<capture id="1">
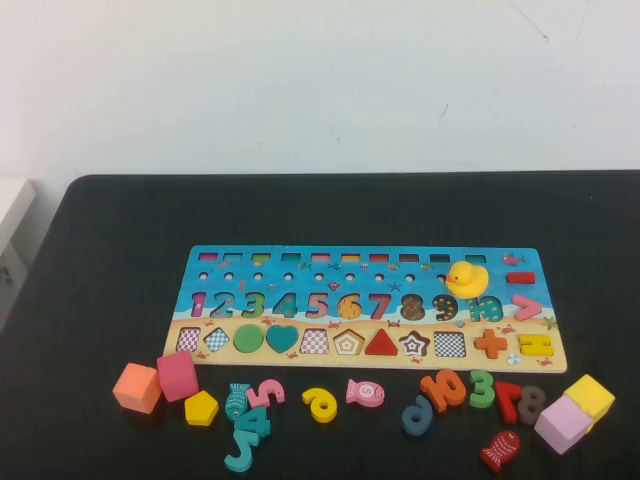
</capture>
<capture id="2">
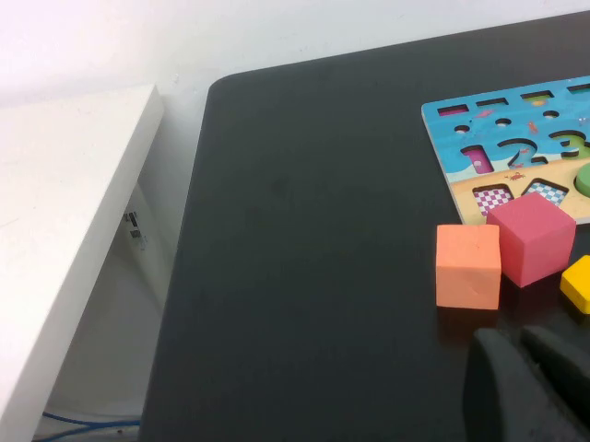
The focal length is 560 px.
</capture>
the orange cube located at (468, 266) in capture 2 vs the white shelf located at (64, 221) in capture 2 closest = The orange cube
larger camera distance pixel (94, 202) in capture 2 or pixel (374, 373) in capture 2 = Pixel (94, 202) in capture 2
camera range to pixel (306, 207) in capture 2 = 417mm
